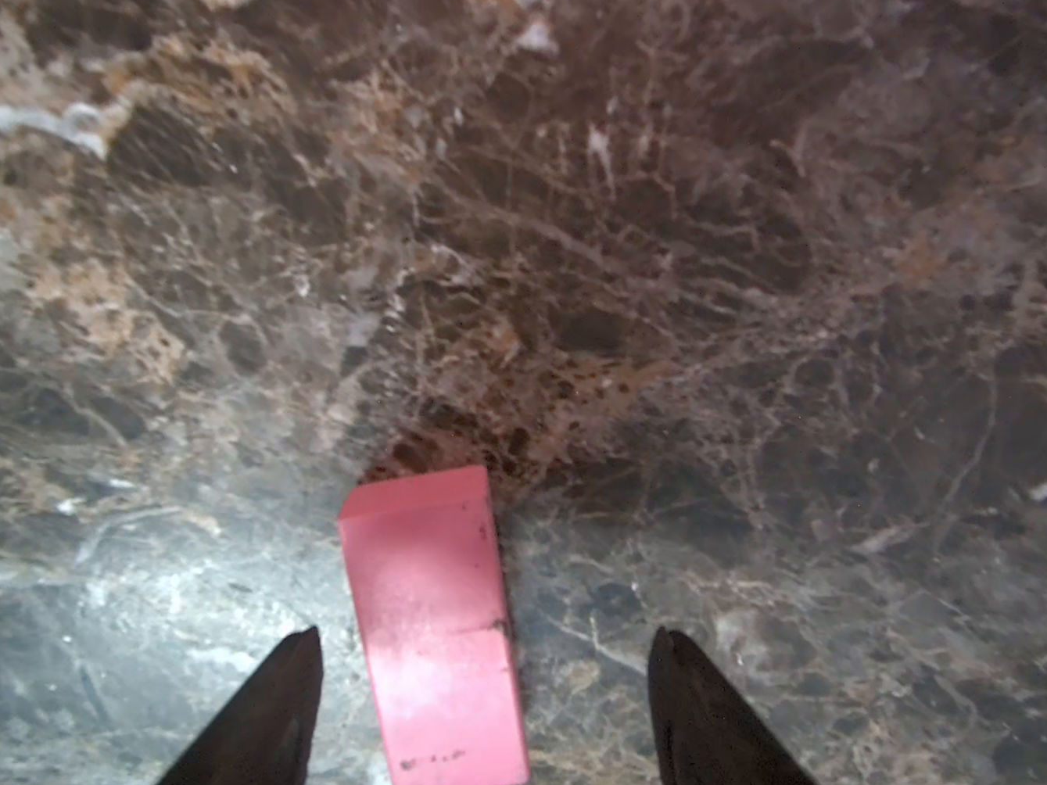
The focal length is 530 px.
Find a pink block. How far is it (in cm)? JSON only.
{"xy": [417, 525], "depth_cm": 9.8}
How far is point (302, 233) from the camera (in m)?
0.103
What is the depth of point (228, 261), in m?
0.104
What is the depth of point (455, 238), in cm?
10.4
